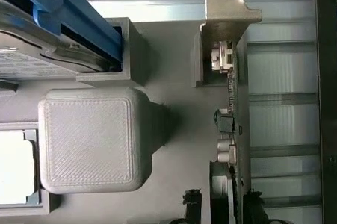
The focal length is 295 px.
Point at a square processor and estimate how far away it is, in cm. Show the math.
Position in the image: (2, 171)
Edge pixels: (1, 131), (6, 206)
Span in the image = sqrt((6 - 1)**2 + (206 - 131)**2) = 75 px
True span ~ 5.3 cm
Depth = focal length * true span / span in the image = 295 * 5.3 / 75 = 20.8 cm
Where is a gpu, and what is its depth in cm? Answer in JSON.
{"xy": [232, 156], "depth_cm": 14.7}
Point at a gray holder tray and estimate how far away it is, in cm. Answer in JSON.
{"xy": [169, 82], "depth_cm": 21.6}
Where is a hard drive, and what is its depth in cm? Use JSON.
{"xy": [12, 60], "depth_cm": 13.2}
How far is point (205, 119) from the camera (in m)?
0.22
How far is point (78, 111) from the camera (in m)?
0.08
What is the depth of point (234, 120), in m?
0.15
